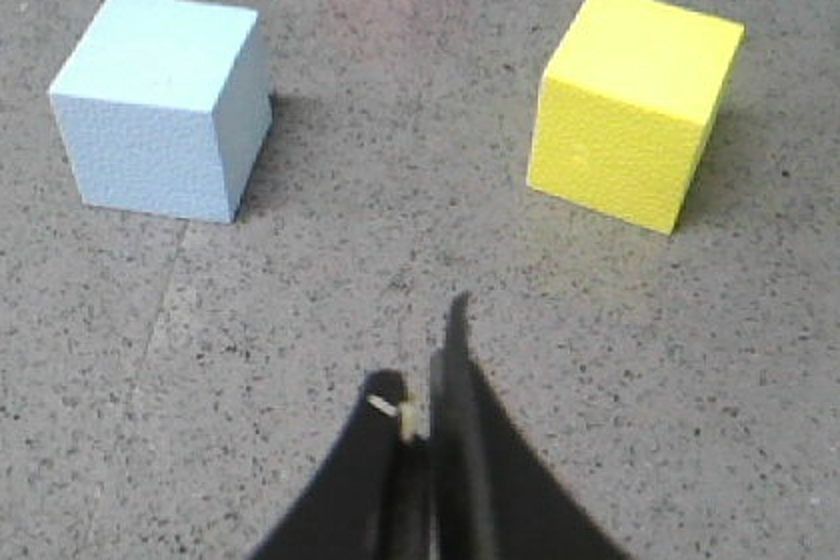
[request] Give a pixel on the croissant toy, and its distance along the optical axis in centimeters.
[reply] not found
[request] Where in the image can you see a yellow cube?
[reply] (635, 107)
